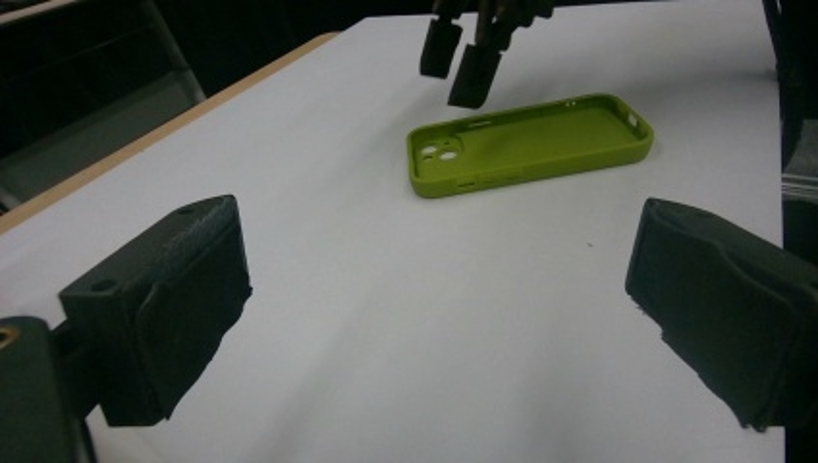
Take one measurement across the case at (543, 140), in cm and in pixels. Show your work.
Actual size ≈ 15.5 cm
Edges: (410, 166), (645, 122)
Size in pixels = √((645 - 410)² + (166 - 122)²) = 239 px
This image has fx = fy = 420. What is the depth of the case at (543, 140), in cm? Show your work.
Depth = focal length · actual size / size in pixels = 420 · 15.5 / 239 = 27.2 cm
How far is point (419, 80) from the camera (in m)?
0.424
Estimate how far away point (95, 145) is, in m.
1.552
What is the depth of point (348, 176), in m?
0.309
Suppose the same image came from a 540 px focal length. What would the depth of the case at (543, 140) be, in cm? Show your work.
Depth = focal length · actual size / size in pixels = 540 · 15.5 / 239 = 35.0 cm
